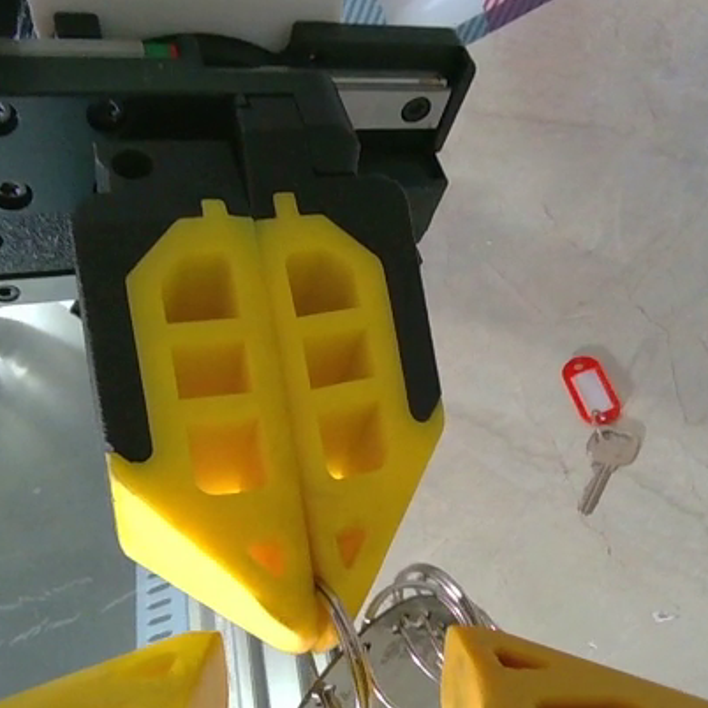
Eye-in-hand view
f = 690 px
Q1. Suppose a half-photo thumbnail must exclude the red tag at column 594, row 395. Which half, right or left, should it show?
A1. Left.

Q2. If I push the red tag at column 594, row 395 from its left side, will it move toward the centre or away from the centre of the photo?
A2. Away from the centre.

